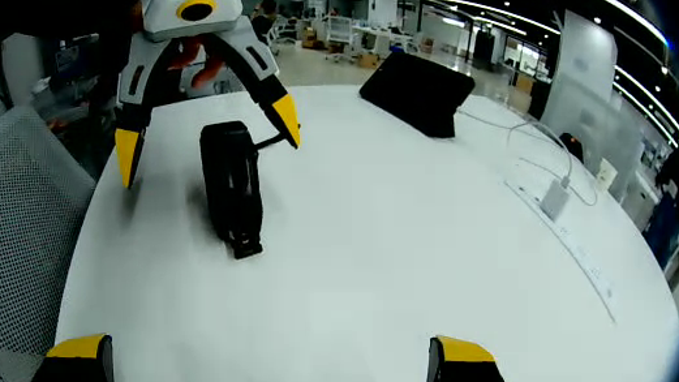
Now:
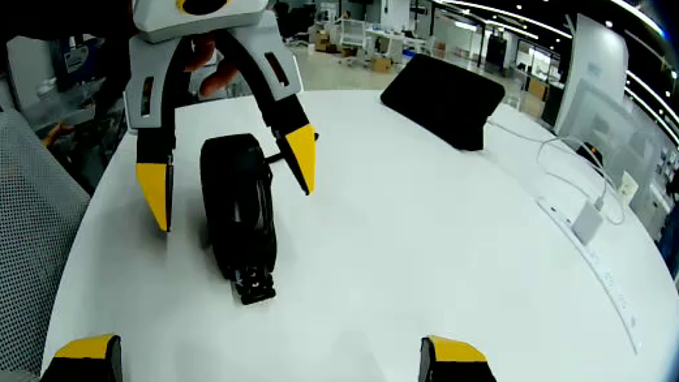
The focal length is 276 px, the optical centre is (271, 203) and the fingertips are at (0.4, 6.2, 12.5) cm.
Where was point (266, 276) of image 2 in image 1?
[255, 234]
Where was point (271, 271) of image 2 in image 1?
[259, 231]
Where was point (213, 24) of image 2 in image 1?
[201, 28]
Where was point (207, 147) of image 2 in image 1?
[205, 131]
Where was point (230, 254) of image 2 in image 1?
[225, 216]
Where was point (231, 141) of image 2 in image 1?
[224, 126]
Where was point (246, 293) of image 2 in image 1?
[238, 247]
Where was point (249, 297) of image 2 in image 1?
[240, 252]
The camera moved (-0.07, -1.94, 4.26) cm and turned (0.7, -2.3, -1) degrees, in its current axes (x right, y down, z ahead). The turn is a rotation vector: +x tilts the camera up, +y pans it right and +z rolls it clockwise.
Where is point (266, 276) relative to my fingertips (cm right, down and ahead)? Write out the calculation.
Same point in image 1: (255, 234)
Lens distortion: small
Corrected for the turn = (255, 234) rotated by (-0.7, 2.3, 1) degrees = (266, 237)
Shift in y = 237 - 276 = -39 px
Pixels from centre = 237 - 203 = 34 px
Depth = (focal length * move down - pixels from centre * move ahead) / shift = (276 * (-1.94) - 34 * 4.26) / (-39) = (-535.44 - 144.84) / (-39) = -680.28 / (-39) = 17.4 cm
Right of the camera = (x - centre x) * depth / focal length = (266 - 271) * 17.4 / 276 = -0.3 cm
Down from the camera = (y - centre y) * depth / focal length = (276 - 203) * 17.4 / 276 = 4.6 cm
Offset = (right, down, depth) - fingertips = (-0.3, 4.6, 17.4) - (0.4, 6.2, 12.5) = (-0.7, -1.6, 4.9) cm
Between the fingers? no
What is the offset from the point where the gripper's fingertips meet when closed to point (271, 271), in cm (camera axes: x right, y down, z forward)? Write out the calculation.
Same point in image 1: (259, 231)
Lens distortion: small
Corrected for the turn = (259, 231) rotated by (-0.7, 2.3, 1) degrees = (270, 234)
Shift in y = 234 - 271 = -37 px
Pixels from centre = 234 - 203 = 31 px
Depth = (focal length * move down - pixels from centre * move ahead) / shift = (276 * (-1.94) - 31 * 4.26) / (-37) = (-535.44 - 132.06) / (-37) = -667.5 / (-37) = 18.0 cm
Right of the camera ≈ 0.0 cm
Down from the camera ≈ 4.6 cm
Offset = (right, down, depth) - fingertips = (0.0, 4.6, 18.0) - (0.4, 6.2, 12.5) = (-0.4, -1.6, 5.5) cm
Between the fingers? no
